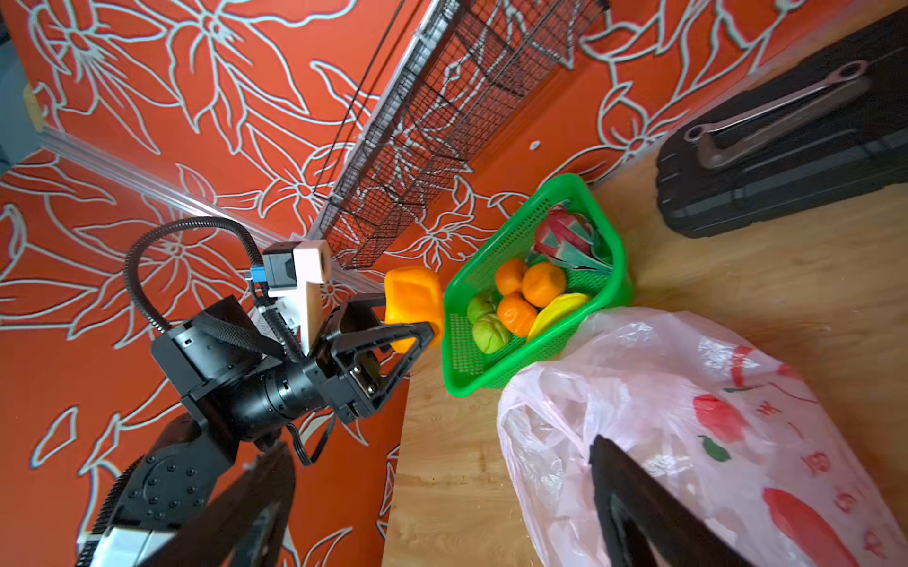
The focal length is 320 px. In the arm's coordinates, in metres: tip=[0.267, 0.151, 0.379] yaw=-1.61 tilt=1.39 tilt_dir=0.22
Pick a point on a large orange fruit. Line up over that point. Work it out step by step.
Large orange fruit: at (413, 294)
Where the gripper would land: (770, 532)
Gap right in the image: about -0.093 m
Gap up in the image: about 0.147 m
Image right, in the arm's axes = (cos(yaw), sin(yaw)) = (cos(-1.61), sin(-1.61)) = (-0.039, -0.999)
Image up, in the arm's axes = (-sin(yaw), cos(yaw)) = (0.999, -0.039)
Move = gap right * image right + gap up * image up = -0.093 * (-0.039, -0.999) + 0.147 * (0.999, -0.039) = (0.150, 0.087) m
Goal = tip + move = (0.267, 0.151) + (0.150, 0.087) = (0.417, 0.238) m
Distance to move = sqrt(0.150^2 + 0.087^2) = 0.173 m
Already lined up (within 0.02 m)? 0.173 >= 0.02, so no
